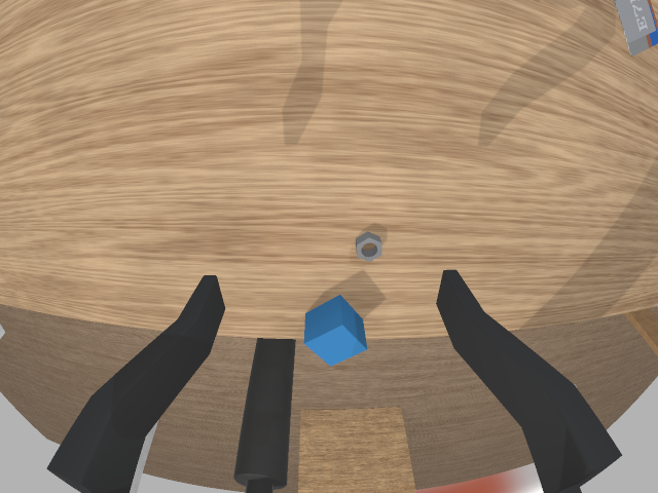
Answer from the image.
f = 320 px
Measured point to point, the nut located at [371, 252] and the block located at [334, 331] are 58 mm apart.
The depth of the spot at [278, 156] is 180 mm.
The distance from the camera to the block located at [334, 331] is 209 mm.
The depth of the nut located at [371, 252] is 211 mm.
Checking the spot at [410, 348] against the spot at [3, 220], the farther from the camera turns out to be the spot at [410, 348].
The camera is separated from the spot at [508, 61] by 148 mm.
